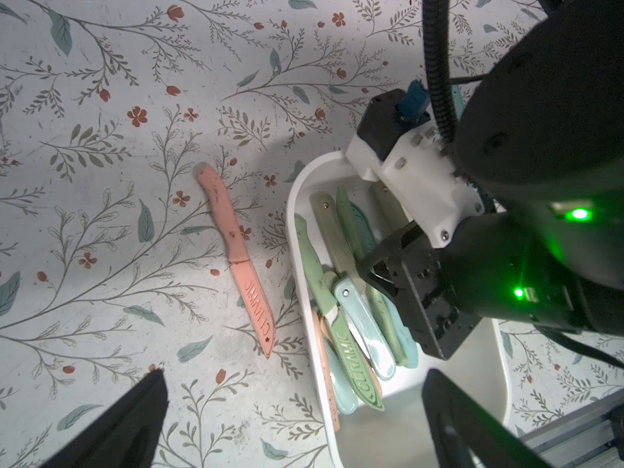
Operator: Left or right of the gripper: the pink knife?
A) right
B) left
Robot: B)
Operator: What is the projected distance from the fingertips to the pink knife along the approach direction?
A) 0.136 m
B) 0.091 m
Robot: A)
